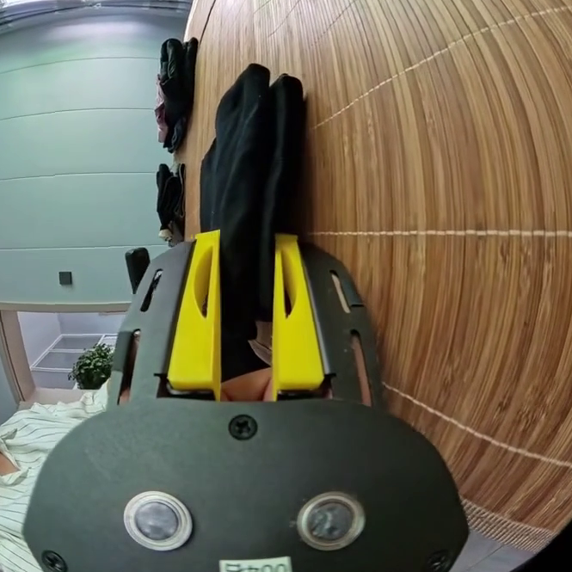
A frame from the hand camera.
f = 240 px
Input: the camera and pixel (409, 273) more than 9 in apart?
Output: No.
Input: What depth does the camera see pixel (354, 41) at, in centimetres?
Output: 11.2 cm.
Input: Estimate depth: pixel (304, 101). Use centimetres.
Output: 17.3 cm.
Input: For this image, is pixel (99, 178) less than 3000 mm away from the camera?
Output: Yes.
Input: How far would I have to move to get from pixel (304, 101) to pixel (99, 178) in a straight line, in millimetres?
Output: 2623 mm.
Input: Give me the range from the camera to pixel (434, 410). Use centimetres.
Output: 10.7 cm.
